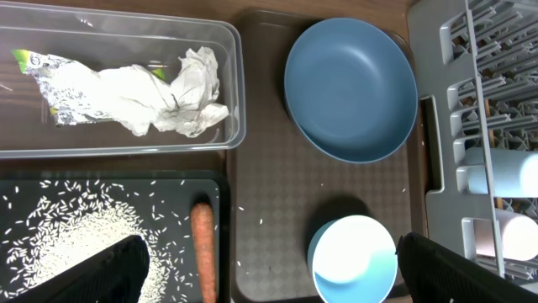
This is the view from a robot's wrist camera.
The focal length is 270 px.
gripper to the light blue cup at (351,248): go left or go right?
(a) right
(b) left

a

How far must I translate sideways so my jaws align with the dark blue dish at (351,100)?
(a) 13 centimetres left
(b) 13 centimetres right

b

depth from camera for the light blue cup at (351,248)
(a) 39 centimetres
(b) 24 centimetres

a

